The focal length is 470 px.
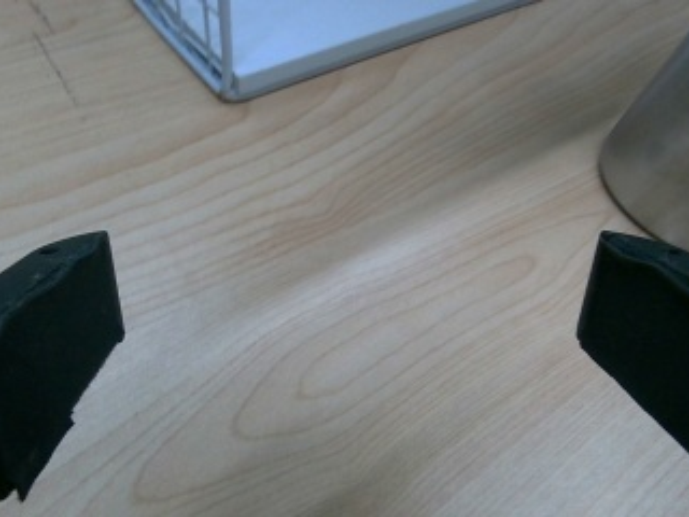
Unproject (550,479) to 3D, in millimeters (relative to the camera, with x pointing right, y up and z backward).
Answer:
(60, -65, -140)

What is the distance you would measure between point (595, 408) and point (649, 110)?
0.119m

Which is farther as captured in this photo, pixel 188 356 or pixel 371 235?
pixel 371 235

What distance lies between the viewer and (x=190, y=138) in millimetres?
198

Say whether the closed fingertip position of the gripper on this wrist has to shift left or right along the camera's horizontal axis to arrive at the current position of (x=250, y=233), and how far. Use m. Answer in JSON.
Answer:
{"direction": "left", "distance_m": 0.038}

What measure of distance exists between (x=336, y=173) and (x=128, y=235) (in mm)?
87

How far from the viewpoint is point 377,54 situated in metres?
0.253

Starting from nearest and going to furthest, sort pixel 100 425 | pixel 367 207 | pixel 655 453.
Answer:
pixel 100 425 → pixel 655 453 → pixel 367 207

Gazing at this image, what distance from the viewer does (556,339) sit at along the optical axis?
0.552 ft

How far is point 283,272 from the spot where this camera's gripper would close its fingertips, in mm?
60

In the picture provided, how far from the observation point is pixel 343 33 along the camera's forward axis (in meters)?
0.249

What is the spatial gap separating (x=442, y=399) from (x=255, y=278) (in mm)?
74

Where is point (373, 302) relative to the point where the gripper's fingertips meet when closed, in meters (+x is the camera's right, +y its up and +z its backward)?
(0.007, -0.013, -0.053)

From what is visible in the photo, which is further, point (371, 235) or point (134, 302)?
point (371, 235)

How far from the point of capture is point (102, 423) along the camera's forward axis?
0.423 feet

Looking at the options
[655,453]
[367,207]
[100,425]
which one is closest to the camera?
[100,425]

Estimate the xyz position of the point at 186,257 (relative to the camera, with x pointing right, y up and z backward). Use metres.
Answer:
(-0.057, 0.000, -0.164)

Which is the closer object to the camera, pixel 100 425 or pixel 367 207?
pixel 100 425

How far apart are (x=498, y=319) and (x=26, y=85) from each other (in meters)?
0.225

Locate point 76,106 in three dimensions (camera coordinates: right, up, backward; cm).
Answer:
(-11.9, 6.7, -19.9)

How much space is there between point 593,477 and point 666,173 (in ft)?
0.385

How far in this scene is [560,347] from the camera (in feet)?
0.546

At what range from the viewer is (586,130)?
241 mm

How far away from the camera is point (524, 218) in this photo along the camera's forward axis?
0.199 meters

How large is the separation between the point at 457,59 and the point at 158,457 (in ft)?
0.793

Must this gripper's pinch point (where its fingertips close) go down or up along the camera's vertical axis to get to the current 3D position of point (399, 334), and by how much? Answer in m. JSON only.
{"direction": "down", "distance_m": 0.024}

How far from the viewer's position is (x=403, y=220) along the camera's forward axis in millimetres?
189
